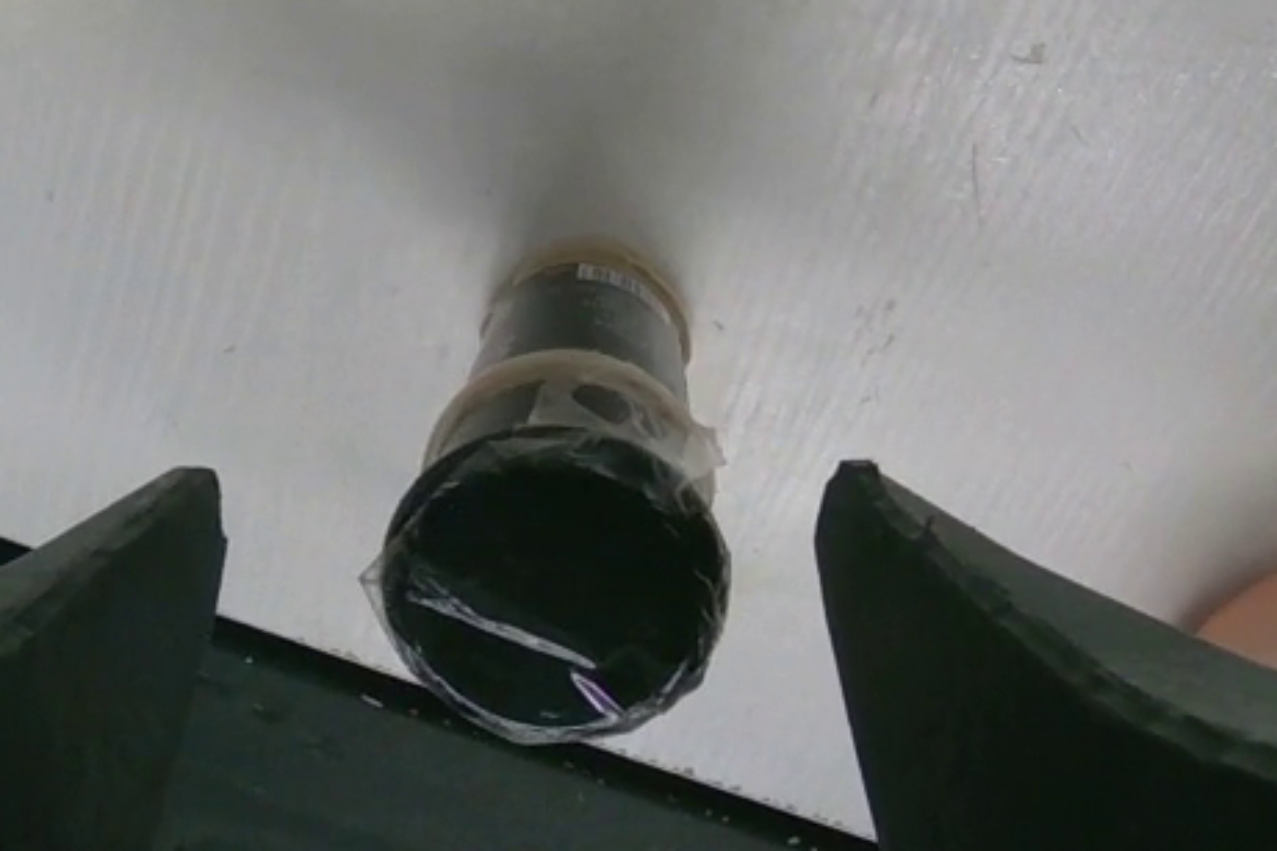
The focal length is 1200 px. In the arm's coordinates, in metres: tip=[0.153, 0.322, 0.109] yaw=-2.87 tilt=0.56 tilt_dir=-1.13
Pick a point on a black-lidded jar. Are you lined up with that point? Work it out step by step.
Black-lidded jar: pixel (549, 577)
Spot straight below the gripper: (520, 488)
Gap right in the picture ≈ 0.005 m
Gap up in the picture ≈ -0.004 m
Picture right, in the arm's axes = (cos(yaw), sin(yaw)) = (cos(-2.87), sin(-2.87)) = (-0.963, -0.268)
Picture up, in the arm's axes = (-sin(yaw), cos(yaw)) = (0.268, -0.963)
Move = gap right * picture right + gap up * picture up = 0.005 * (-0.963, -0.268) + (-0.004) * (0.268, -0.963) = (-0.006, 0.003) m
Goal = tip + move = (0.153, 0.322) + (-0.006, 0.003) = (0.147, 0.325) m
Distance to move = sqrt((-0.006)^2 + 0.003^2) = 0.007 m
Lined up (within 0.02 m)? 0.007 < 0.02, so yes
